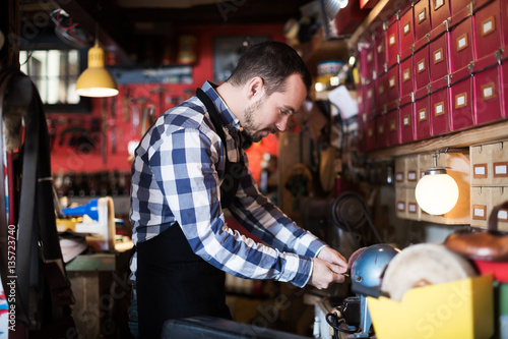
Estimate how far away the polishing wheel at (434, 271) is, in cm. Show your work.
Opposite edges: (381, 288), (467, 260)
Real size ≈ 21.7 cm
Size in pixels = √((467 − 381)² + (288 − 260)²) = 90 px
Focal length ≈ 480 px
Depth = focal length × real size / size in pixels = 480 × 21.7 / 90 = 115.7 cm
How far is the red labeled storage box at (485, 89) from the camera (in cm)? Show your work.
Opposite edges: (486, 68), (487, 123)
Real size ≈ 18.1 cm
Size in pixels = √((487 − 486)² + (123 − 68)²) = 55 px
Depth = focal length × real size / size in pixels = 480 × 18.1 / 55 = 158.0 cm
